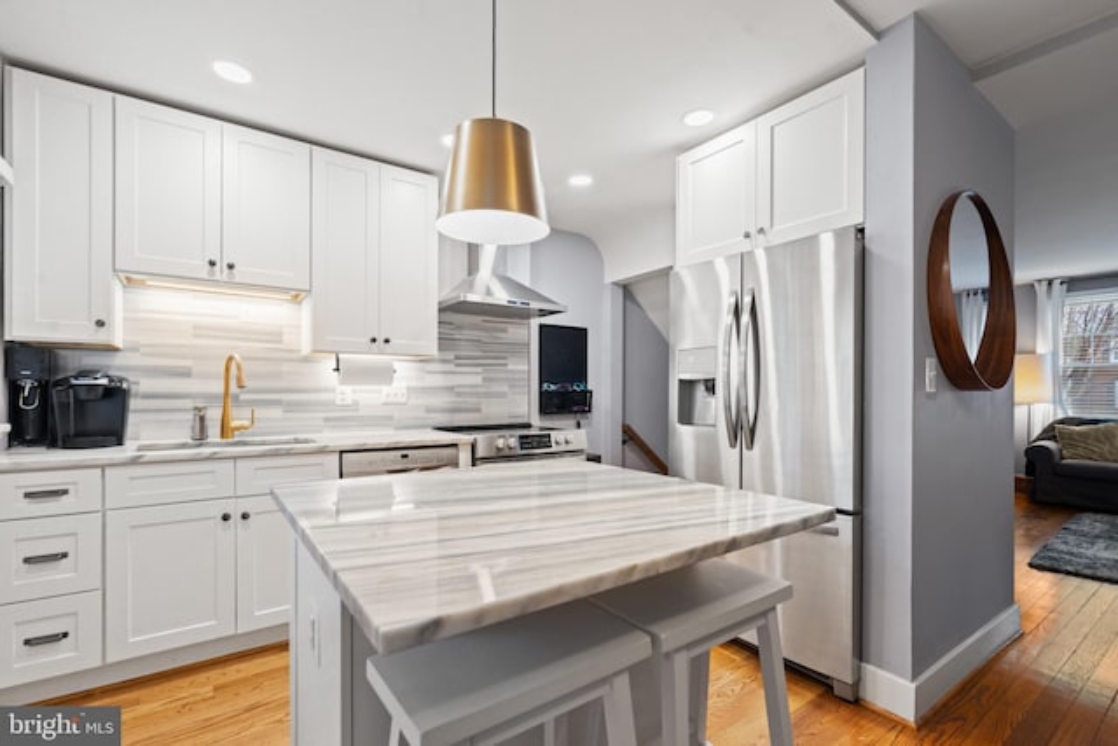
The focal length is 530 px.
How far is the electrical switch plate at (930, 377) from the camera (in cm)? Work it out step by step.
Opposite edges: (930, 357), (930, 393)
Physical size ≈ 13.5 cm
Size in the image = 393 - 357 = 36 px
Depth = focal length * physical size / size in the image = 530 * 13.5 / 36 = 198.8 cm
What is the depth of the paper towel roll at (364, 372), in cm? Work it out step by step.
Opposite edges: (333, 370), (395, 371)
Physical size ≈ 37.7 cm
Size in the image = sqrt((395 - 333)^2 + (371 - 370)^2) = 62 px
Depth = focal length * physical size / size in the image = 530 * 37.7 / 62 = 322.3 cm
